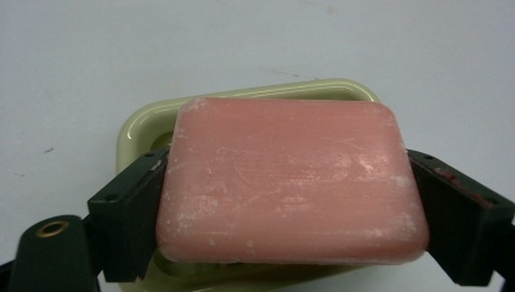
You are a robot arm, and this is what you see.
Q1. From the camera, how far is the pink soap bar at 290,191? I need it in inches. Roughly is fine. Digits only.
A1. 3

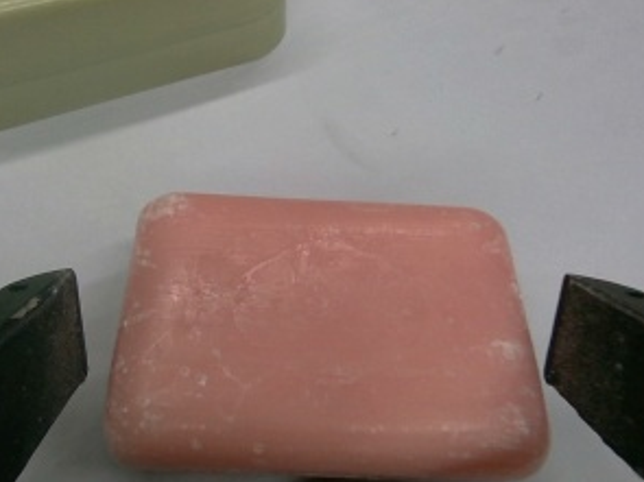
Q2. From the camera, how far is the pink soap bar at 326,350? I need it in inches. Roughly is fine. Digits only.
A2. 3

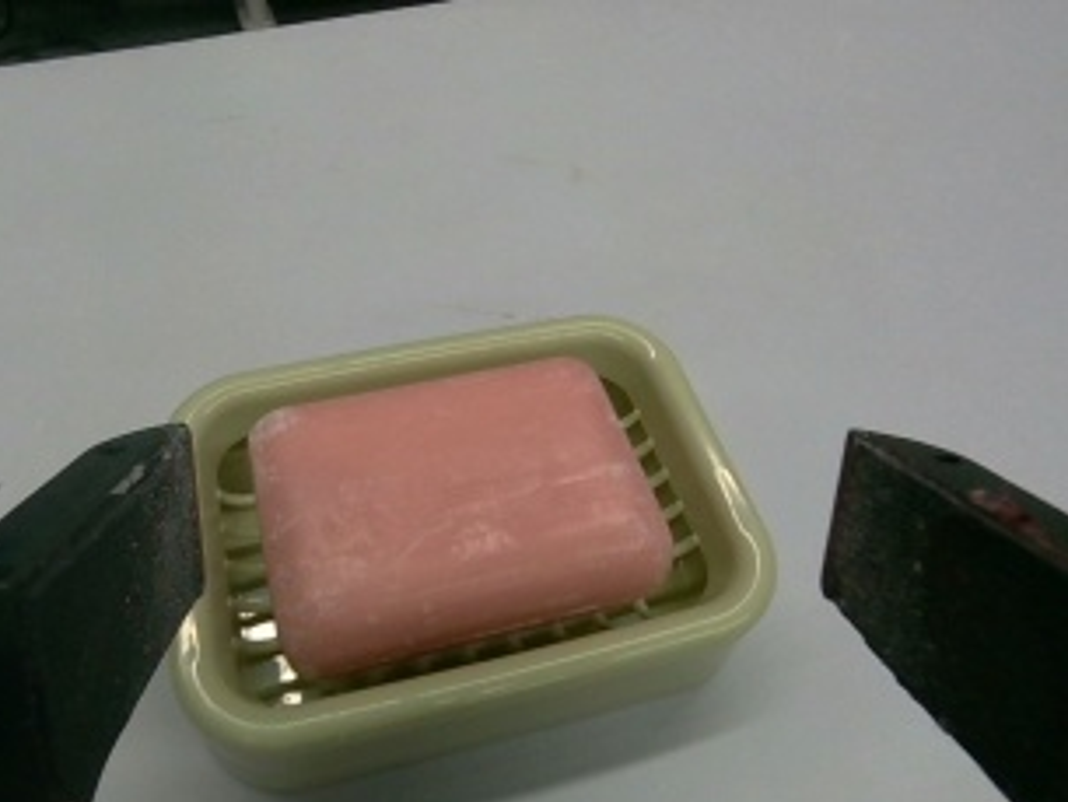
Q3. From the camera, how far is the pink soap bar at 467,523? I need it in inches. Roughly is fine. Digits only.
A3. 6

